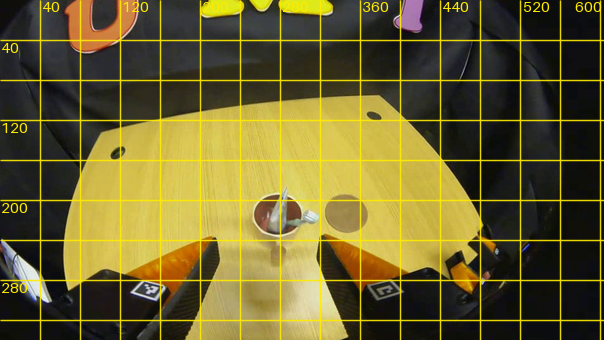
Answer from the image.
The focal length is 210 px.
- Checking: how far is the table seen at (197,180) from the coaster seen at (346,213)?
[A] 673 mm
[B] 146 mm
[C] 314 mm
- [C]
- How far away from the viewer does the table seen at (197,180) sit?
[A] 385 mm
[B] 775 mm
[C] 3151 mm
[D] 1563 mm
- [A]
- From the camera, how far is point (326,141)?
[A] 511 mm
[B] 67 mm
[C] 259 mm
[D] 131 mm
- [A]
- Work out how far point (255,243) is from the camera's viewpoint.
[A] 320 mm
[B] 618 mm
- [A]
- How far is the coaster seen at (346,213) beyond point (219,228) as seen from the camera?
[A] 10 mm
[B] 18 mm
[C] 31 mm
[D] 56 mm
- [D]
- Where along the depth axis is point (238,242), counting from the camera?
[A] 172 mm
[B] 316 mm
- [B]
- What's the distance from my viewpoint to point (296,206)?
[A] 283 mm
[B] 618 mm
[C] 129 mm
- [A]
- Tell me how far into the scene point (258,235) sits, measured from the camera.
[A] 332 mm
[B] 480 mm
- [A]
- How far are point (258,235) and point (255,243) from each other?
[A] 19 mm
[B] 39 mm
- [A]
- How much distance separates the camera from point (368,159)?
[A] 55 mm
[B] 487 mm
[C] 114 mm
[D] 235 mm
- [B]
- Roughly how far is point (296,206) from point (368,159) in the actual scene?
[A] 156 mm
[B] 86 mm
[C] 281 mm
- [C]
